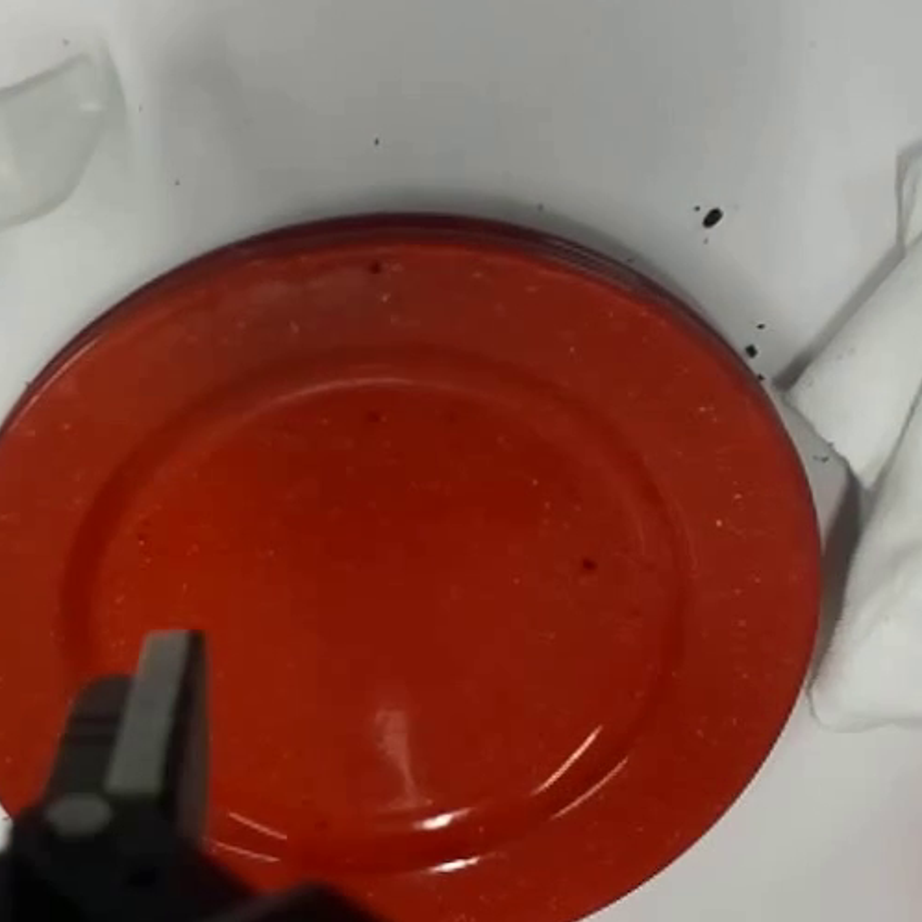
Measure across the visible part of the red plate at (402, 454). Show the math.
Real size: about 25.1 cm
Edges: (1, 430), (793, 697)
Size in the image = sqrt((793 - 1)^2 + (697 - 430)^2) = 836 px
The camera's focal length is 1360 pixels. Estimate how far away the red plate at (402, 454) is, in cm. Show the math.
Distance from the camera = focal length * real size / size in the image = 1360 * 25.1 / 836 = 40.8 cm
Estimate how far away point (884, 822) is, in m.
0.485
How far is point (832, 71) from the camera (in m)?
0.358
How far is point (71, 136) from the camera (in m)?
0.309
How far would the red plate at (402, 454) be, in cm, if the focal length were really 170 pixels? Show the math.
Distance from the camera = focal length * real size / size in the image = 170 * 25.1 / 836 = 5.1 cm
